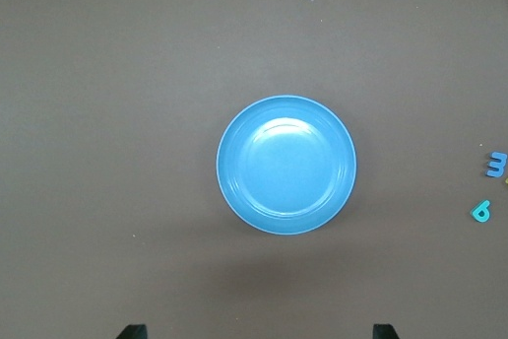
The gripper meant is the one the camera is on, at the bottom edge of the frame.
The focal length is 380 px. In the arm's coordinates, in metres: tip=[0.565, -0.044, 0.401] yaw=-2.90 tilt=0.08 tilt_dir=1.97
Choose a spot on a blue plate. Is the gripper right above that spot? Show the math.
Blue plate: pixel (286, 165)
Spot straight below the gripper: (275, 186)
Error right in the image ~ 0.018 m
Error up in the image ~ 0.031 m
Image right, in the arm's axes = (cos(yaw), sin(yaw)) = (cos(-2.90), sin(-2.90)) = (-0.971, -0.239)
Image up, in the arm's axes = (-sin(yaw), cos(yaw)) = (0.239, -0.971)
Move = error right * image right + error up * image up = 0.018 * (-0.971, -0.239) + 0.031 * (0.239, -0.971) = (-0.010, -0.034) m
Target = tip + move = (0.565, -0.044) + (-0.010, -0.034) = (0.555, -0.078) m
Length of the move = sqrt((-0.010)**2 + (-0.034)**2) = 0.035 m
Lined up (within 0.02 m)? 0.035 >= 0.02, so no
